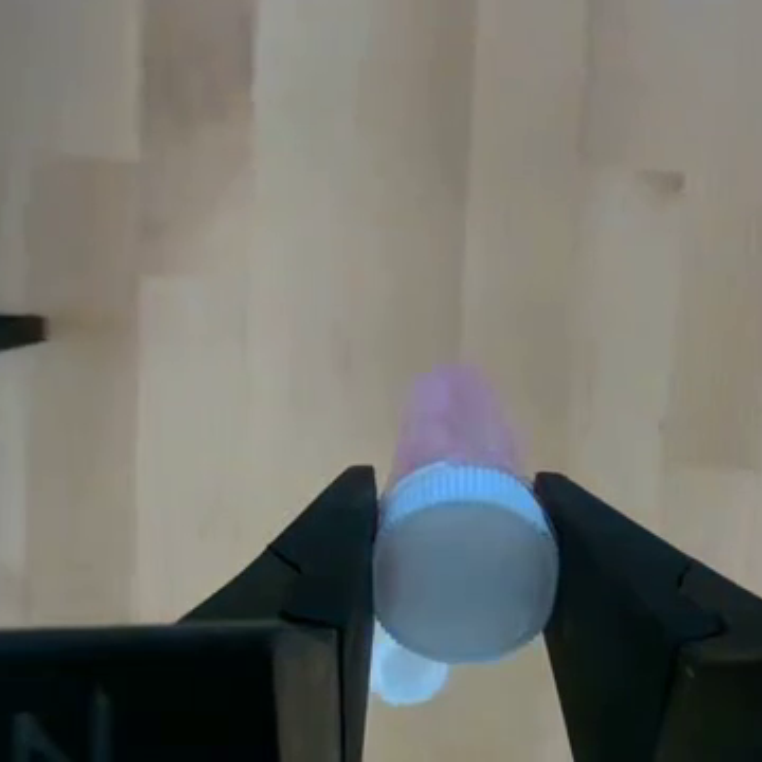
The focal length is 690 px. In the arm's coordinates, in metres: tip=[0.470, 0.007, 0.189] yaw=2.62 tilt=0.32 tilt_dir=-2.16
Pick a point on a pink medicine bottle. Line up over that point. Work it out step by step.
Pink medicine bottle: pixel (454, 424)
Spot straight below the gripper: (466, 506)
Offset right in the picture ≈ -0.002 m
Offset up in the picture ≈ 0.014 m
Picture right, in the arm's axes = (cos(yaw), sin(yaw)) = (cos(2.62), sin(2.62)) = (-0.867, 0.498)
Picture up, in the arm's axes = (-sin(yaw), cos(yaw)) = (-0.498, -0.867)
Move = offset right × picture right + offset up × picture up = -0.002 × (-0.867, 0.498) + 0.014 × (-0.498, -0.867) = (-0.005, -0.013) m
Goal = tip + move = (0.470, 0.007) + (-0.005, -0.013) = (0.465, -0.006) m
Distance to move = √((-0.005)² + (-0.013)²) = 0.014 m
Lined up before moving (within 0.02 m)? 0.014 < 0.02, so yes
